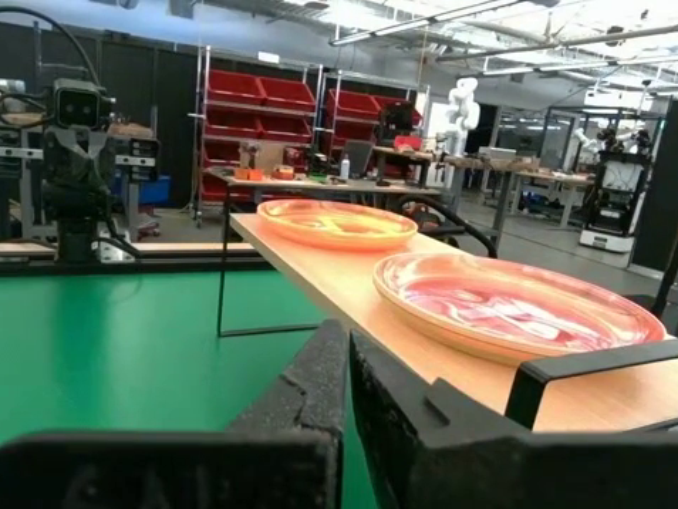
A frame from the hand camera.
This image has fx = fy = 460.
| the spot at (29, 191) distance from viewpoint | 2.37m |
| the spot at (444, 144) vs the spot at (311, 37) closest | the spot at (444, 144) |
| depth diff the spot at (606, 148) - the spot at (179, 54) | 1.19m |
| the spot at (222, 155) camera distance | 4.15m |
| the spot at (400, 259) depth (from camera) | 0.31m |
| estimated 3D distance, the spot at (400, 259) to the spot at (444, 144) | 3.55m |
